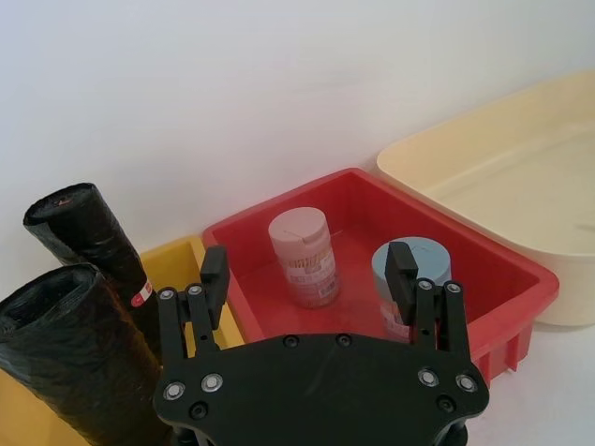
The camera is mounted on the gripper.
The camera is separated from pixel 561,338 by 27.3 cm.
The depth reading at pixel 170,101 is 31.2 cm.
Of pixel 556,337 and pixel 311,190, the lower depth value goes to pixel 556,337.
